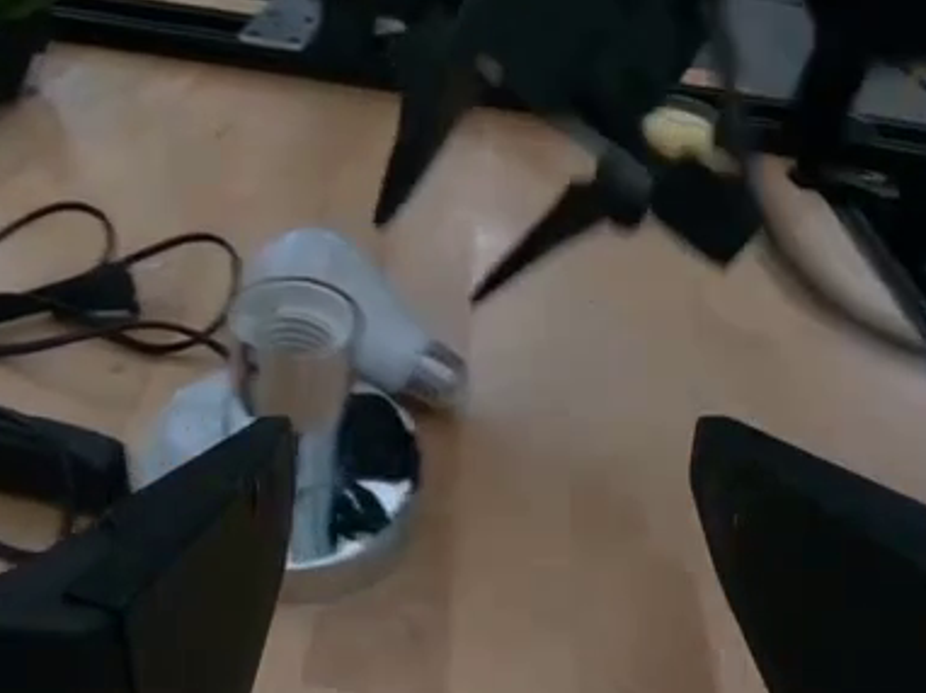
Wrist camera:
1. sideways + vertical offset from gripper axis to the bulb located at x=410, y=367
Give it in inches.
The sideways and vertical offset from the gripper's axis to the bulb located at x=410, y=367 is 0.6 in to the left and 2.8 in down.
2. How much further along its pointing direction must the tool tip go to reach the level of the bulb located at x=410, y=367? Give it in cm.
The axial distance from the jaws to the bulb located at x=410, y=367 is 19.5 cm.
